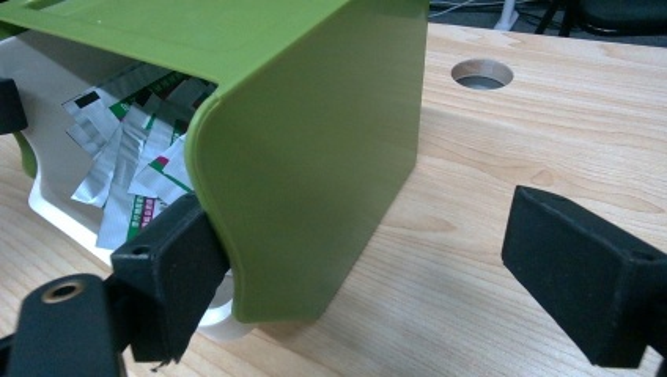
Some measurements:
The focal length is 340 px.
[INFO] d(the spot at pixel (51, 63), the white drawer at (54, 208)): 0.063 metres
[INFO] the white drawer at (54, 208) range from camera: 0.148 metres
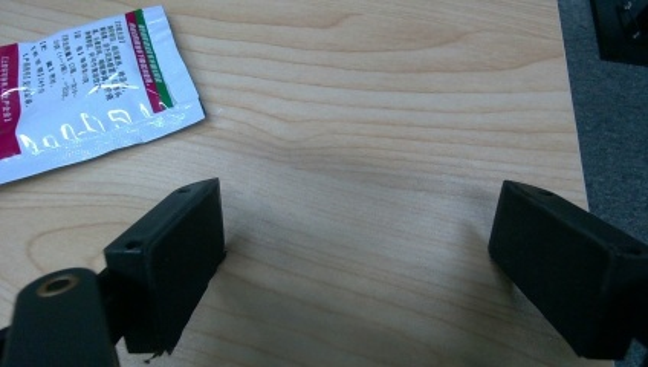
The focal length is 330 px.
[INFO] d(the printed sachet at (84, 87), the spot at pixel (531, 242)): 0.151 metres
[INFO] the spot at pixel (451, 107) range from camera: 0.127 metres
